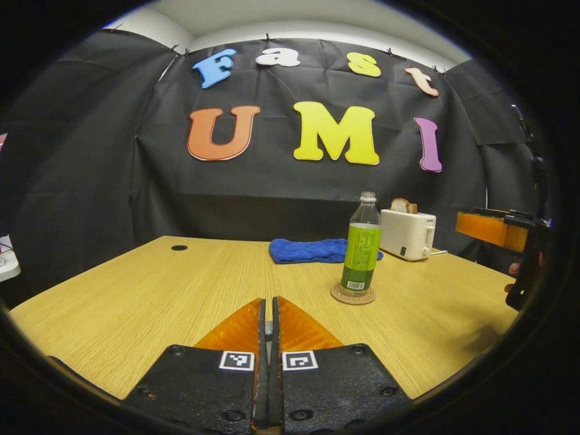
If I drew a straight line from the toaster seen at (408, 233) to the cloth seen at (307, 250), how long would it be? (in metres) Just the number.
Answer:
0.308
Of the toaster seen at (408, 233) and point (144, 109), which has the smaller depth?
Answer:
toaster seen at (408, 233)
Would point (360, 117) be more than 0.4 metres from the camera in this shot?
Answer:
Yes
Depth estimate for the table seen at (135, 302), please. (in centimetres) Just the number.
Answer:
20.4
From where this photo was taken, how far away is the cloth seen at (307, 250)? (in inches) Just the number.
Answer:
20.8
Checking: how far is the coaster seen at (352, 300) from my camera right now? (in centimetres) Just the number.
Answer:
29.2
